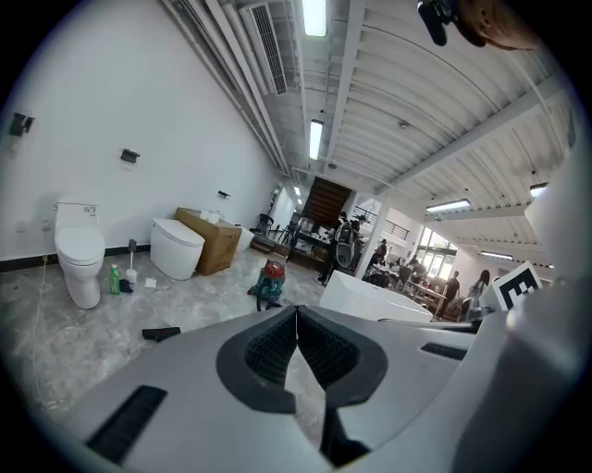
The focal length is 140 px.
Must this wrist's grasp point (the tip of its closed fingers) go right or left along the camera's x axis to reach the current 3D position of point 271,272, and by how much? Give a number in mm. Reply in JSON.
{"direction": "left", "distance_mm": 274}

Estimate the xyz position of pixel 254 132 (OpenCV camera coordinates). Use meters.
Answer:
(-0.858, -2.256, 2.514)

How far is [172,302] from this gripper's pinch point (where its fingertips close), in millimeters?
1400

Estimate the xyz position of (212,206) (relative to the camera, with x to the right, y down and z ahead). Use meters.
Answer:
(-1.520, -0.580, 2.325)

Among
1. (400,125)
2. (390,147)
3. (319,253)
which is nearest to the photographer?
(400,125)

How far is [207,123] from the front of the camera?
142.6 cm

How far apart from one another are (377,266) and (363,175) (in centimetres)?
267.7

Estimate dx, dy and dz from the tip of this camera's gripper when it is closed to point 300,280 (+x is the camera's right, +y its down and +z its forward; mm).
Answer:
(92, 785, 2574)

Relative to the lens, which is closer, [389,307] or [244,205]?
[389,307]

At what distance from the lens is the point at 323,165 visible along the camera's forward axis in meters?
3.662

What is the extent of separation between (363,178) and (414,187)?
54.38 inches

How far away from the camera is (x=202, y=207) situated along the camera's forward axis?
2.083 m

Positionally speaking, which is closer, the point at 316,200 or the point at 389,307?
the point at 389,307

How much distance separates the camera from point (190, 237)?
1247 millimetres

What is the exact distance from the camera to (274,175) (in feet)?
14.801

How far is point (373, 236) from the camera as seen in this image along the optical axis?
3741mm

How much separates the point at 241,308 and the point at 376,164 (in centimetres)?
358.5

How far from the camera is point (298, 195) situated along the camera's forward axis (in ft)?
17.470

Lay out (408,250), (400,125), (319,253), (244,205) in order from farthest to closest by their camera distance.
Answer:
(408,250)
(319,253)
(244,205)
(400,125)

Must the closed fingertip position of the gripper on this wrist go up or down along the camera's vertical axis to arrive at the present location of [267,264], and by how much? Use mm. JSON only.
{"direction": "down", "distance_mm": 271}

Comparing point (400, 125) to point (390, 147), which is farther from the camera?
point (390, 147)

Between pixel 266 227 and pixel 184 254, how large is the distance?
3592 millimetres

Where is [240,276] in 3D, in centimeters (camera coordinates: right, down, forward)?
(-78.0, 56.1, 190.8)

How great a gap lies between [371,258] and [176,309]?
4.613 m

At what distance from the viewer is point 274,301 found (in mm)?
1536

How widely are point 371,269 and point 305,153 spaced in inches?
149.80

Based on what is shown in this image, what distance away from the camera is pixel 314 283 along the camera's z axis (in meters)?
2.816
